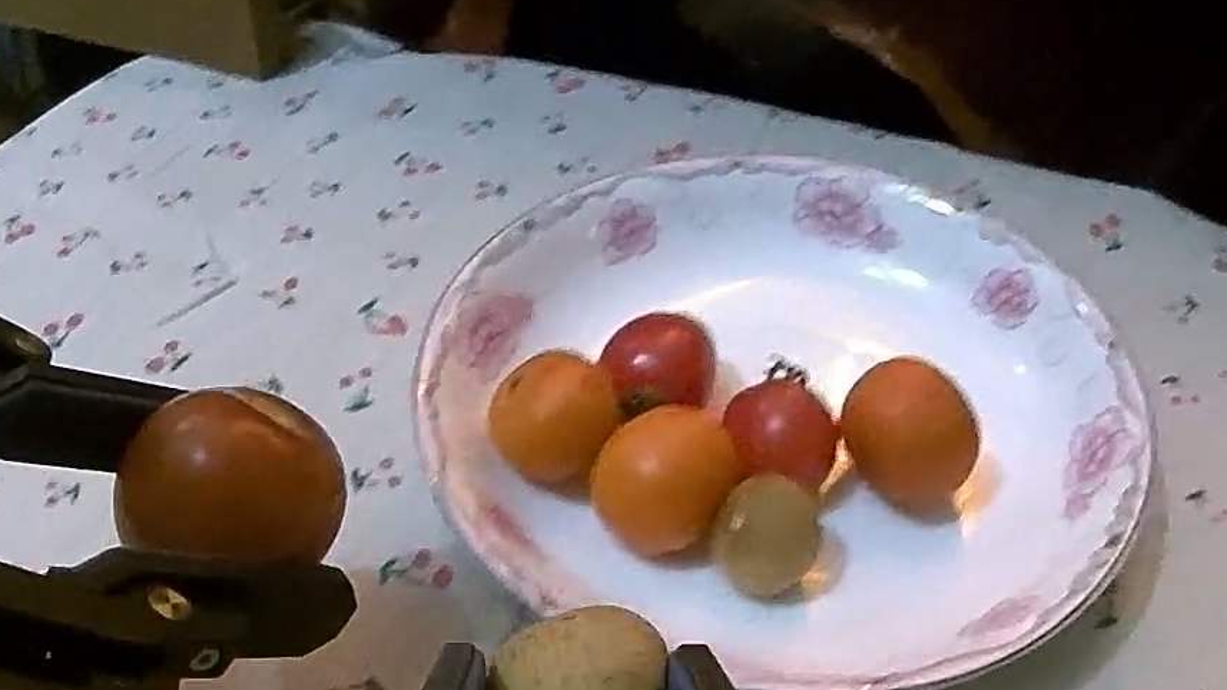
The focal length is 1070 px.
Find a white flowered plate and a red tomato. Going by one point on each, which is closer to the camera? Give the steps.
White flowered plate: at (829, 268), depth ≈ 31.3 cm
Red tomato: at (781, 430), depth ≈ 24.7 cm
Compare the depths: 24.7 < 31.3
Answer: red tomato
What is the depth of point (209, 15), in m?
0.42
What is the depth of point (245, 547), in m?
0.17
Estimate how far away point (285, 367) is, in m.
0.30
